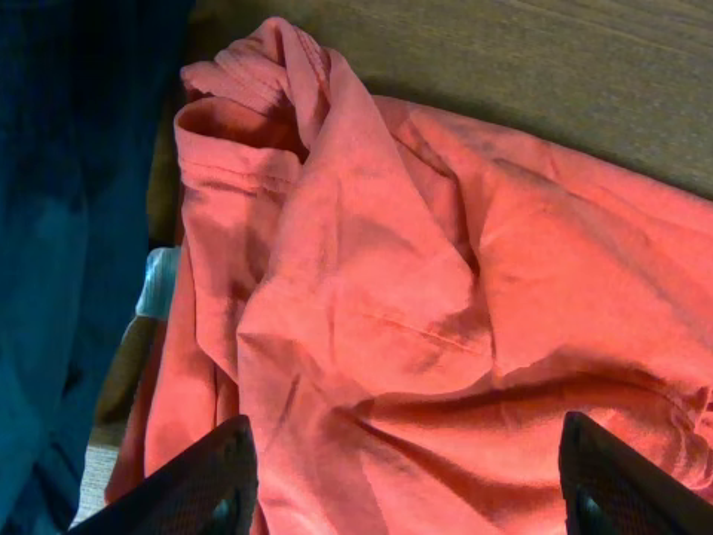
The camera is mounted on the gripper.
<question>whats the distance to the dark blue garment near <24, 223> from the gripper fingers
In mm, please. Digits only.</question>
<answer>146</answer>
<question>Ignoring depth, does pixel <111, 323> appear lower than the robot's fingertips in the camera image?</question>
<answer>no</answer>
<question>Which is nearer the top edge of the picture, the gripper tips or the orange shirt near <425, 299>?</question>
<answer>the orange shirt near <425, 299></answer>
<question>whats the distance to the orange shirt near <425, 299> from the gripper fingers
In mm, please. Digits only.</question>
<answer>117</answer>
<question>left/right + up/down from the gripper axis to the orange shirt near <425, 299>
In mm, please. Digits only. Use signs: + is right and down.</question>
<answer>(7, 32)</answer>
